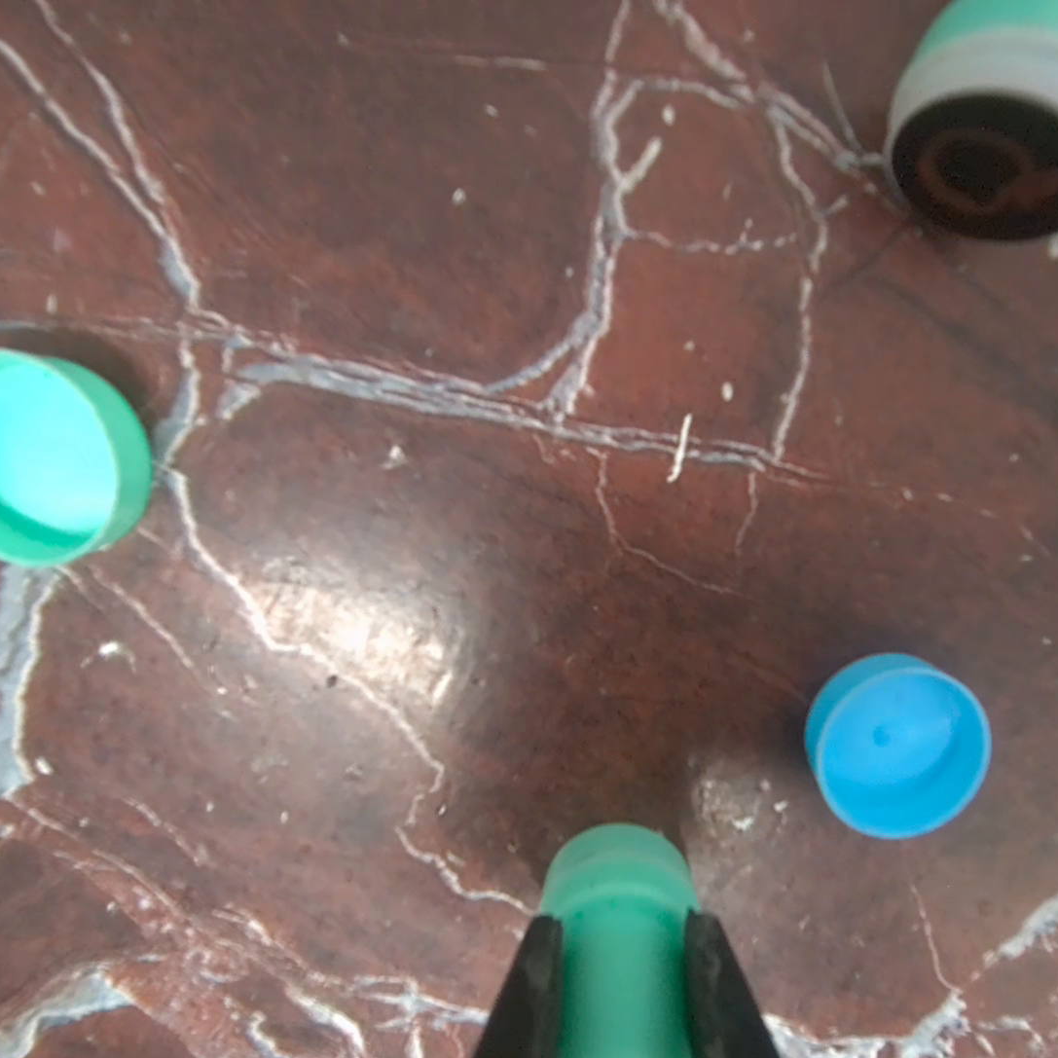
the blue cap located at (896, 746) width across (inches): 1
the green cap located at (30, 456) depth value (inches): 4
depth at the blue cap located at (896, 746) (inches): 4
